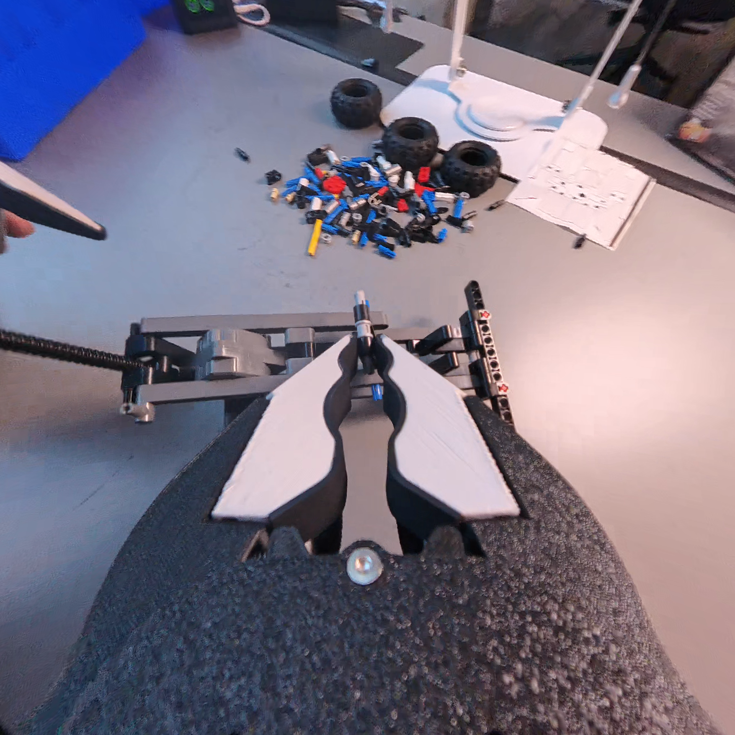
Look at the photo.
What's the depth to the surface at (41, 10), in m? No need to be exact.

It's 0.28 metres away.

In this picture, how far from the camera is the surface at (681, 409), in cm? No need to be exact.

Somewhere near 21 centimetres.

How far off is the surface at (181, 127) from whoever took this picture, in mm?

Approximately 324 millimetres.

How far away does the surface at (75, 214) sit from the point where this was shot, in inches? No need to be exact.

Estimated at 6 inches.

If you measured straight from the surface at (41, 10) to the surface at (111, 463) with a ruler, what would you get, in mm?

I get 415 millimetres.

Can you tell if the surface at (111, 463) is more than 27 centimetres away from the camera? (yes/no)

No

